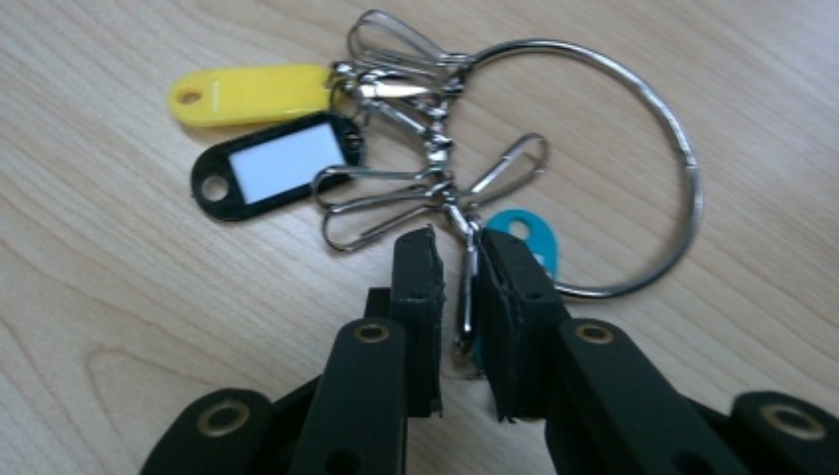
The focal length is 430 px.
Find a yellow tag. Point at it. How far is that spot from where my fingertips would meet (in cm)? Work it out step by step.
Where the fingertips would meet: at (452, 262), depth ≈ 11.2 cm
Yellow tag: at (246, 94), depth ≈ 12.4 cm
Ahead = object depth − fingertip depth = 12.4 − 11.2 = 1.2 cm
Right of the fingertips ≈ -5.9 cm
Down from the fingertips ≈ -4.8 cm
Total distance = √(ahead² + right² + down²) = √(1.2² + (-5.9)² + (-4.8)²) = 7.7 cm
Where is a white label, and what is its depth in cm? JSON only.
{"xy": [276, 169], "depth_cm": 12.0}
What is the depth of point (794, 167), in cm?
14.5
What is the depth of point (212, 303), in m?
0.111
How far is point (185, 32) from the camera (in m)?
0.135
